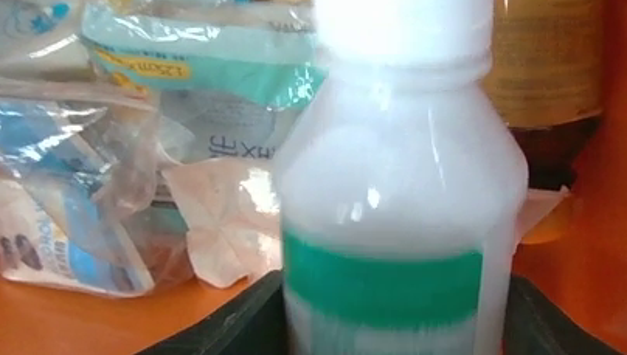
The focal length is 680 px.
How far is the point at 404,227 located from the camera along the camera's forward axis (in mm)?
104

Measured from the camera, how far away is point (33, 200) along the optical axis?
0.729 feet

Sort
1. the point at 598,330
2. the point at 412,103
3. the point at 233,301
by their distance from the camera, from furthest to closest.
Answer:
the point at 598,330 > the point at 233,301 > the point at 412,103

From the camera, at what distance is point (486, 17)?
0.331 ft

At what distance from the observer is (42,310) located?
242 millimetres

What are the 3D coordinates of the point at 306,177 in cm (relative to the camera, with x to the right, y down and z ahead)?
(-0.1, 0.0, 11.0)

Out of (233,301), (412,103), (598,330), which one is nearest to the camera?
(412,103)

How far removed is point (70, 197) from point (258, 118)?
7.0cm

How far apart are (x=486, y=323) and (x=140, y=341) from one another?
0.491 ft

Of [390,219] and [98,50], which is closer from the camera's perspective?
[390,219]

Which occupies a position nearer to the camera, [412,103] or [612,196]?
[412,103]

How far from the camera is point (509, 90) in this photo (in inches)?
7.23

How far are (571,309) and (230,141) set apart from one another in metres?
0.114

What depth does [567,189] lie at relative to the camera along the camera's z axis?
202mm

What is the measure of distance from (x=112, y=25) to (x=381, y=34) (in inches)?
4.02

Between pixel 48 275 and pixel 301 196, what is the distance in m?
0.159

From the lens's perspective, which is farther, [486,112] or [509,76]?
[509,76]

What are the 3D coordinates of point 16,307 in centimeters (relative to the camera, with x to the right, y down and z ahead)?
(-9.9, 4.4, 24.3)

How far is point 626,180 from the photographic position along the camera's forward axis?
0.164 metres

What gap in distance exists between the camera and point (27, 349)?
0.227 m

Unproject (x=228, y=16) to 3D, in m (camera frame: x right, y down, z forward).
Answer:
(-0.021, -0.041, 0.180)

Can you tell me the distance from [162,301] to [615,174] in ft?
0.529

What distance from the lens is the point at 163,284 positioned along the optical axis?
0.245m
